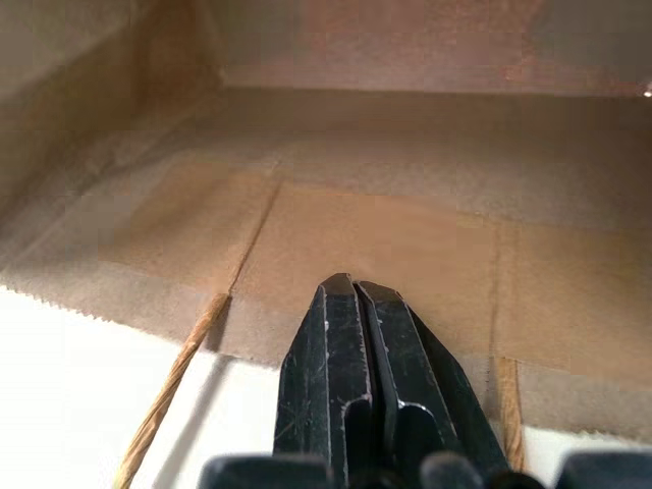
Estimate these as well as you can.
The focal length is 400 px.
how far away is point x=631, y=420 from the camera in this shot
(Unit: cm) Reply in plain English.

Point x=631, y=420 sits 8.0 centimetres from the camera.

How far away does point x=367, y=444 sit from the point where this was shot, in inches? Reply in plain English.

Along the camera's viewing axis, point x=367, y=444 is 2.3 inches out.

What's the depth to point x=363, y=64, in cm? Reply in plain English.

The distance between the lens and point x=363, y=64 is 17.7 centimetres.

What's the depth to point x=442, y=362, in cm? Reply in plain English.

The distance between the lens and point x=442, y=362 is 6.9 centimetres.

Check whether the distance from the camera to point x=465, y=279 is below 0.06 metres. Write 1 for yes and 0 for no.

0

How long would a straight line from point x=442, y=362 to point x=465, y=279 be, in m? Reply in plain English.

The segment joining point x=442, y=362 and point x=465, y=279 has a length of 0.044 metres.

